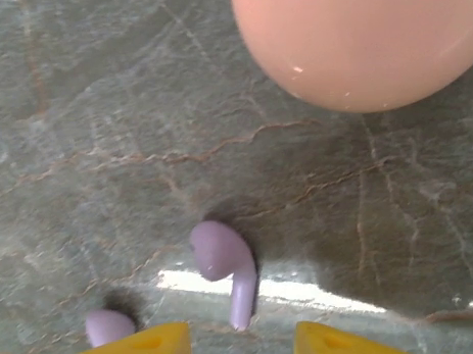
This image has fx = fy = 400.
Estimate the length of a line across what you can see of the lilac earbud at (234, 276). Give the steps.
Real size ≈ 2.8 cm
Edge pixels: (202, 223), (253, 306)
Size in pixels = √((253 − 202)² + (306 − 223)²) = 97 px
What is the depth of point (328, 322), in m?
0.108
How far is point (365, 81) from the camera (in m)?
0.069
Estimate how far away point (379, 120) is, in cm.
8.8
